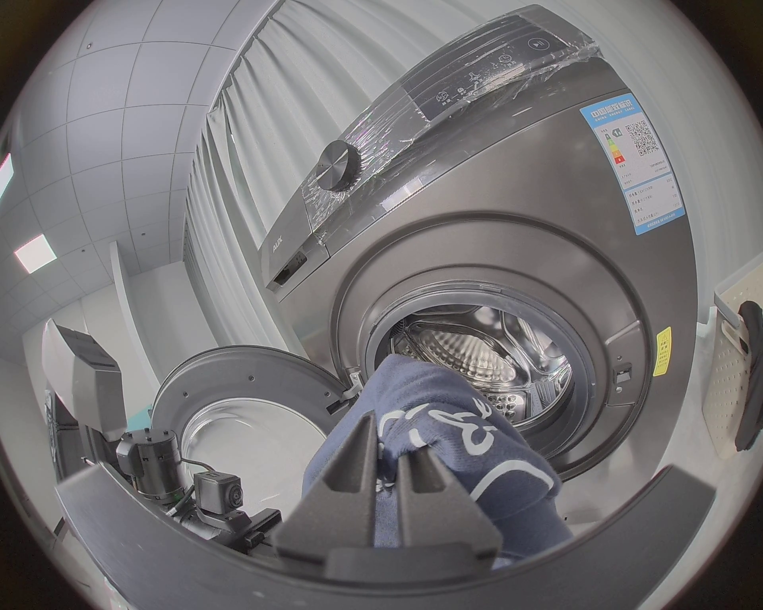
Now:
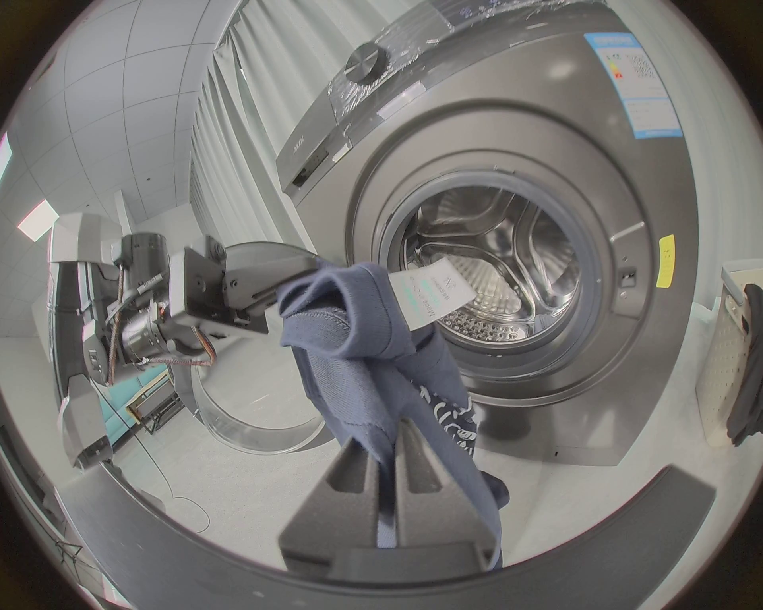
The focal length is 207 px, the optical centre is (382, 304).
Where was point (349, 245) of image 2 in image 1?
[336, 349]
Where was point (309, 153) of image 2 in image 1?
[287, 256]
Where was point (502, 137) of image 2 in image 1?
[487, 251]
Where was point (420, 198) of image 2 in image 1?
[402, 314]
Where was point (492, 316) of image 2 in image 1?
[488, 386]
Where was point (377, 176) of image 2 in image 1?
[357, 286]
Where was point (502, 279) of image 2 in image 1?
[492, 352]
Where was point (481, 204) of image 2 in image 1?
hidden
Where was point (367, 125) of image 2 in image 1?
[343, 235]
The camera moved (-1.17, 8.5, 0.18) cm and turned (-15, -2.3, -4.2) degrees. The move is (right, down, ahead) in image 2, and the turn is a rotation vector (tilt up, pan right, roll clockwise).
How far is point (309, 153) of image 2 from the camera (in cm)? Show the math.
Match in image 1: (287, 256)
Lens distortion: too large to triangulate
Depth by eye ≈ 28.9 cm
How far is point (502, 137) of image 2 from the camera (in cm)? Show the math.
Match in image 1: (487, 251)
Lens distortion: too large to triangulate
Depth by eye ≈ 15.8 cm
